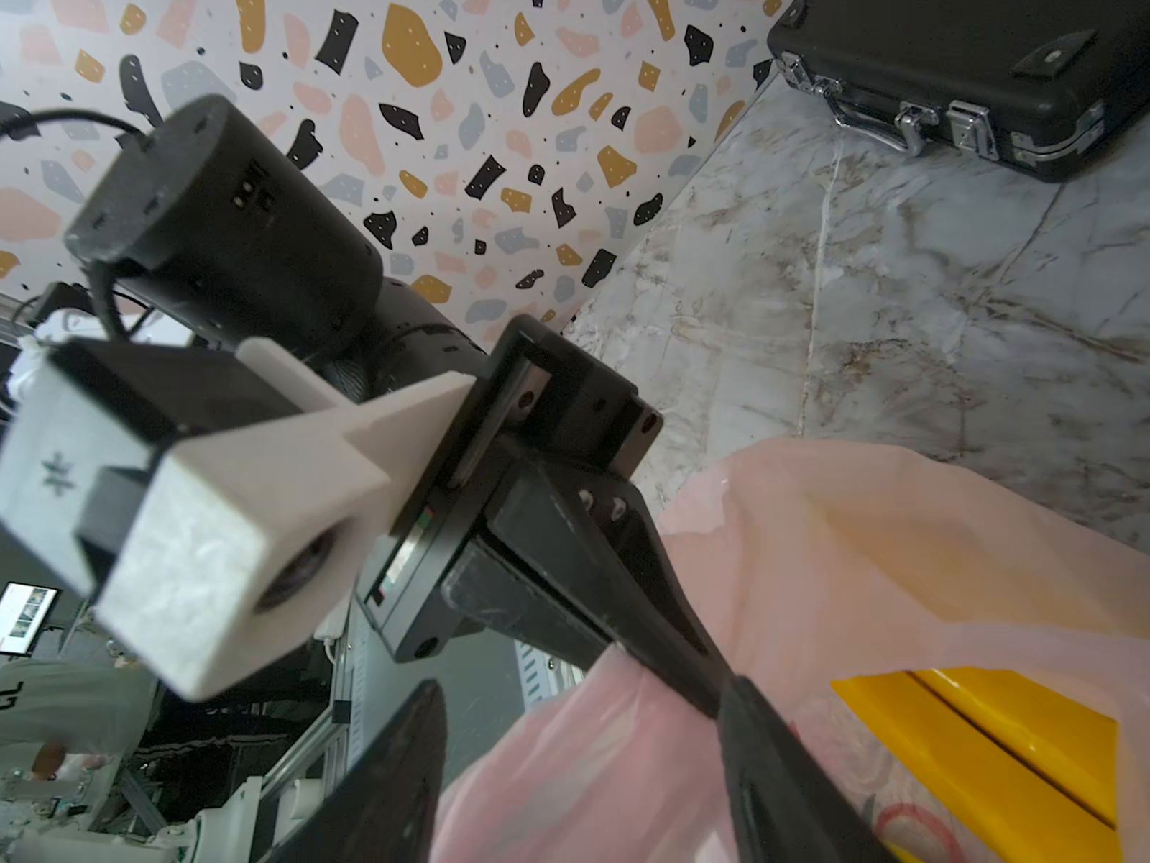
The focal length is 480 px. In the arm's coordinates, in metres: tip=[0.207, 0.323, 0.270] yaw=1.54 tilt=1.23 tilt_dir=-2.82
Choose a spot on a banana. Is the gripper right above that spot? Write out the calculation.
Banana: at (954, 751)
Where the gripper would land: (913, 760)
Offset right in the image ≈ 0.017 m
Offset up in the image ≈ 0.003 m
Image right, in the arm's axes = (cos(yaw), sin(yaw)) = (cos(1.54), sin(1.54)) = (0.031, 1.000)
Image up, in the arm's axes = (-sin(yaw), cos(yaw)) = (-1.000, 0.031)
Move = offset right · image right + offset up · image up = 0.017 · (0.031, 1.000) + 0.003 · (-1.000, 0.031) = (-0.002, 0.017) m
New position = tip + move = (0.207, 0.323) + (-0.002, 0.017) = (0.205, 0.340) m
Length of the move = √((-0.002)² + 0.017²) = 0.017 m
Lined up (within 0.02 m)? 0.017 < 0.02, so yes
